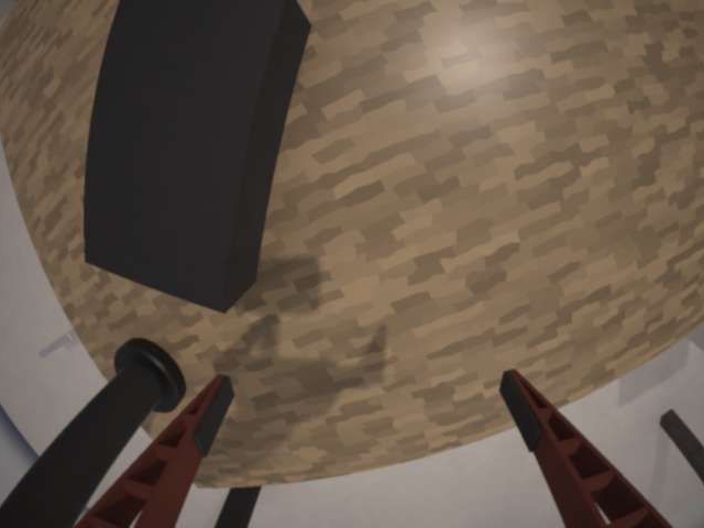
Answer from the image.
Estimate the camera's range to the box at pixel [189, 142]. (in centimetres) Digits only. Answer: 17.5
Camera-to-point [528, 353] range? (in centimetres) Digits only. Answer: 26.5
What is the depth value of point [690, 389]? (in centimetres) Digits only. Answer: 118.1
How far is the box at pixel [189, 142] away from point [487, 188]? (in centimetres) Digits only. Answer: 20.2
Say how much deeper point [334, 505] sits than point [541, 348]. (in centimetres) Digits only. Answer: 133.9
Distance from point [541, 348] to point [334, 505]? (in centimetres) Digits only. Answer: 190.6
